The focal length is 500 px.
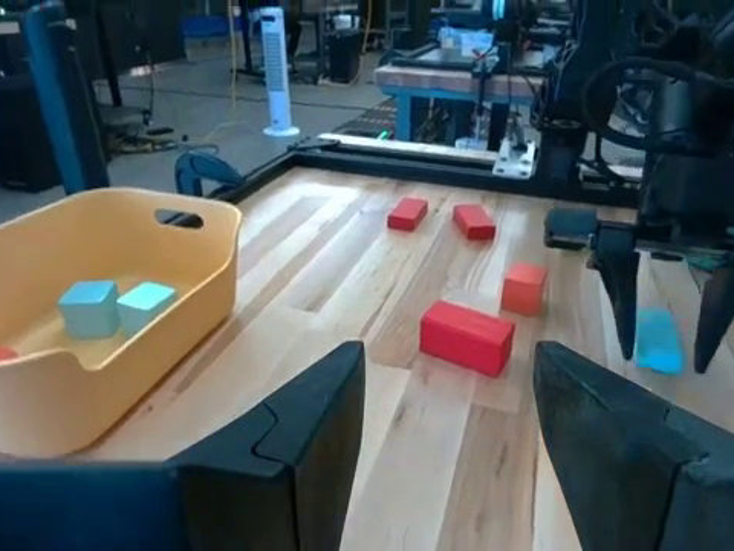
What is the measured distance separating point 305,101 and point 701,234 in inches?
197.83

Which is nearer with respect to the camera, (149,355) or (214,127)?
(149,355)

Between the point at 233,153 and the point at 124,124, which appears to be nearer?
the point at 233,153

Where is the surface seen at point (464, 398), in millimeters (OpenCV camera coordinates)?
(63, 80, 315)

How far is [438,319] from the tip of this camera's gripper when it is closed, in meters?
0.237

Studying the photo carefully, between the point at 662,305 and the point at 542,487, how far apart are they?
0.235 meters

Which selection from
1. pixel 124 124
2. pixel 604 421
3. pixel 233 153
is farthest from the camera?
pixel 124 124

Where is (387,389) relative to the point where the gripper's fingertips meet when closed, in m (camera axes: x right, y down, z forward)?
(-0.006, 0.055, 0.217)

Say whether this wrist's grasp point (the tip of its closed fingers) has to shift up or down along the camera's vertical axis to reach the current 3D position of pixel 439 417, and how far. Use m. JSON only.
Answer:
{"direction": "down", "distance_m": 0.067}

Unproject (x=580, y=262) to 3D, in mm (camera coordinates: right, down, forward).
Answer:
(209, -13, 470)

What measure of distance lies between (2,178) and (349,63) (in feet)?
11.762

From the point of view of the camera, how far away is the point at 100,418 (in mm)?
286

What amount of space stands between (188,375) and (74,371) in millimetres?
91

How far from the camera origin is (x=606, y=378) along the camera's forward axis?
0.269 feet

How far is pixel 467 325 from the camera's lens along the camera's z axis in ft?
1.094

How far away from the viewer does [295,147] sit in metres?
0.730

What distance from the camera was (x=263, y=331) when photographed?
1.260 feet

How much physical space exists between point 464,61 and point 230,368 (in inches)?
66.64

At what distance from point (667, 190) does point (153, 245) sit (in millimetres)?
384

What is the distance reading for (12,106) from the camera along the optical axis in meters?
2.827

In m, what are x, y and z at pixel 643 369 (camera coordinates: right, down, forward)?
(0.196, 0.067, 0.334)

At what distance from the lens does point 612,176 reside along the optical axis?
0.608 meters

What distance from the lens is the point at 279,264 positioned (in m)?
0.474

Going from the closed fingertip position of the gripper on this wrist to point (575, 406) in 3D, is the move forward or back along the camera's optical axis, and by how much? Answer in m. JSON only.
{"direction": "back", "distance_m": 0.026}

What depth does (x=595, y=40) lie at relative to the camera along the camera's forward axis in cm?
51.1

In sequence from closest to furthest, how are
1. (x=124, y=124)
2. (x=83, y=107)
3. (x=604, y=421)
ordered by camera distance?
(x=604, y=421) < (x=83, y=107) < (x=124, y=124)

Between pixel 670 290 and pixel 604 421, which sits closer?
pixel 604 421
